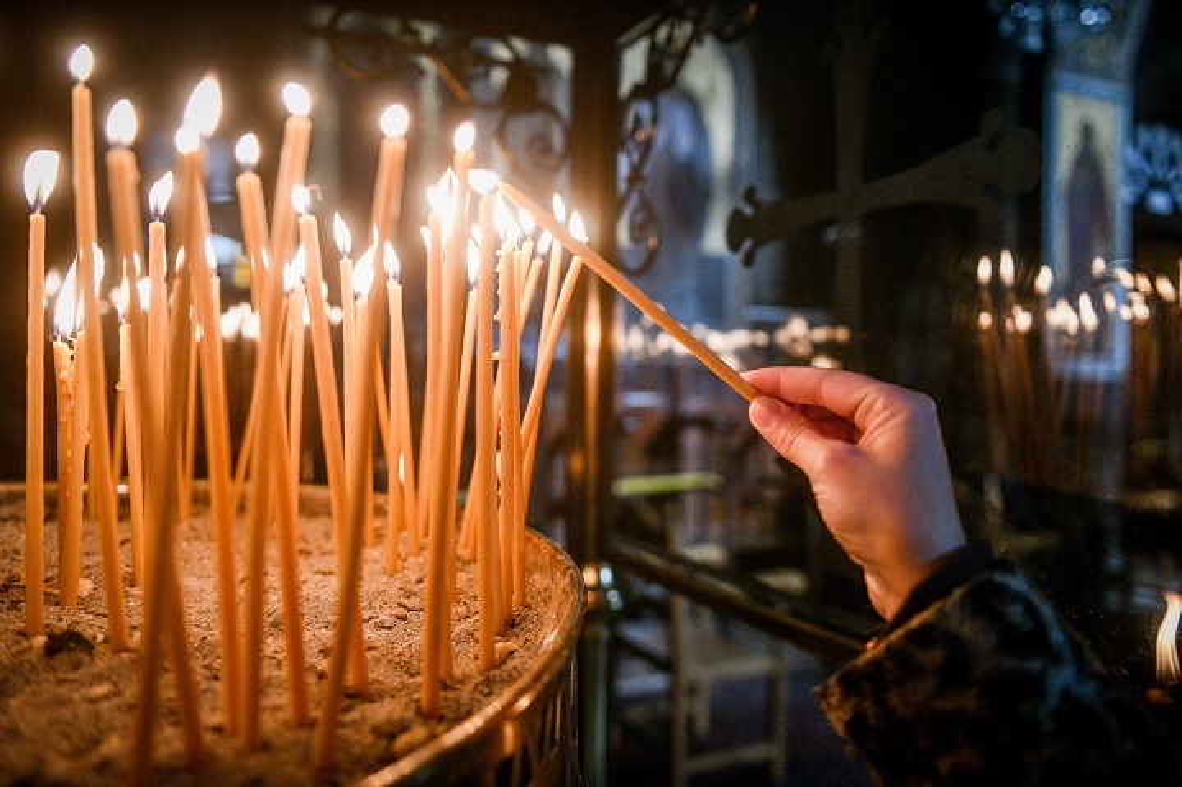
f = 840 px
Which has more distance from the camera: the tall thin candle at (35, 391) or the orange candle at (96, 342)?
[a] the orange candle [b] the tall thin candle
b

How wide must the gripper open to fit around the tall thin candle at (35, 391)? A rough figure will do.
8 millimetres

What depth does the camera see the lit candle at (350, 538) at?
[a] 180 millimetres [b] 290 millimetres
b

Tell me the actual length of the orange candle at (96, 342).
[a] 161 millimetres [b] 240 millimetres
b

